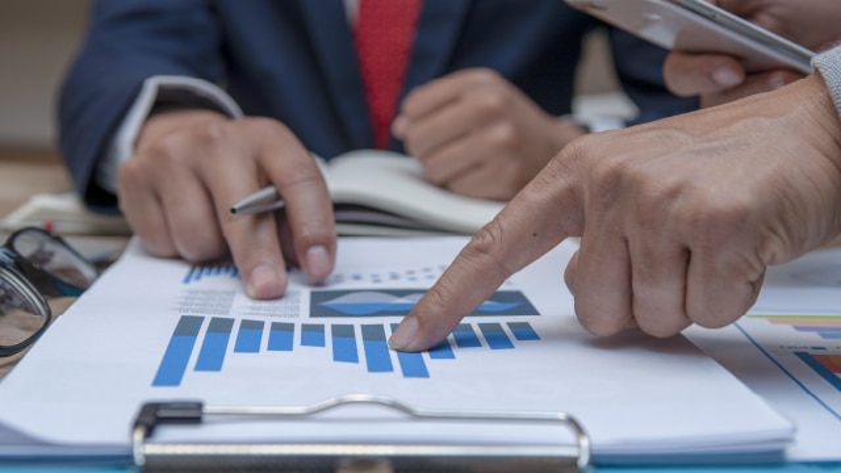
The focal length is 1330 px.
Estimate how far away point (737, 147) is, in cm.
46.1
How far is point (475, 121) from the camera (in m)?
0.757
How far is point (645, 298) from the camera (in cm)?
47.6
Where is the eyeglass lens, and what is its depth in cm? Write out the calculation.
Location: (54, 258)
Endpoints: (15, 235), (92, 280)
Apparent span = sqrt((92 - 15)^2 + (280 - 235)^2) = 89 px
Actual span: about 4.0 cm
Distance = focal length * actual span / apparent span = 1330 * 4.0 / 89 = 59.8 cm
